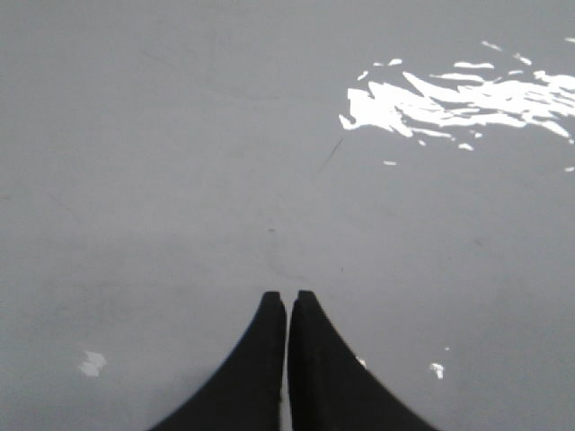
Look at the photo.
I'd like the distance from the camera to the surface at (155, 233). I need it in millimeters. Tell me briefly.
Somewhere near 171 mm.

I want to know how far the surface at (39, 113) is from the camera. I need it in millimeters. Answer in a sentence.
Its depth is about 184 mm.

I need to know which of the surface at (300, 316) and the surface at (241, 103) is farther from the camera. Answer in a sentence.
The surface at (241, 103) sits farther back.

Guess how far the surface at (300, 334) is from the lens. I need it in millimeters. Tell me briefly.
90 mm.

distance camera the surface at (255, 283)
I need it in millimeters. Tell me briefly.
Somewhere near 165 mm.

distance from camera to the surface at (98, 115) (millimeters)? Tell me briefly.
Somewhere near 183 mm.

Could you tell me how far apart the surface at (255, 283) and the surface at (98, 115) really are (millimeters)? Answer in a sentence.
That's roughly 95 mm.

